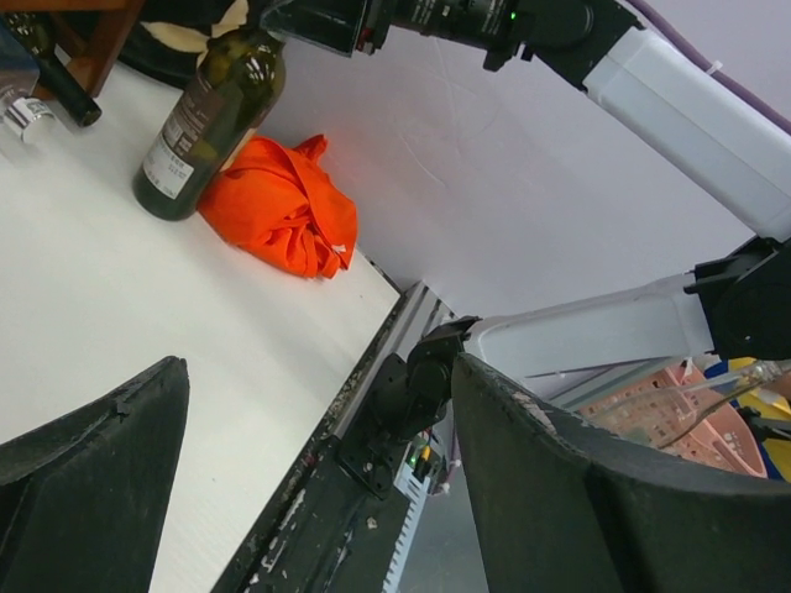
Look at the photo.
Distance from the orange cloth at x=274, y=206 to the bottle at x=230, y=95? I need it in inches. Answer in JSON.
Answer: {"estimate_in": 6.2}
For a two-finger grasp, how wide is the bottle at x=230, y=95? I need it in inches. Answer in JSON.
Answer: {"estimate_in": 2.8}
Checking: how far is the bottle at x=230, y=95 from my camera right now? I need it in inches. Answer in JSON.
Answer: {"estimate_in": 18.6}
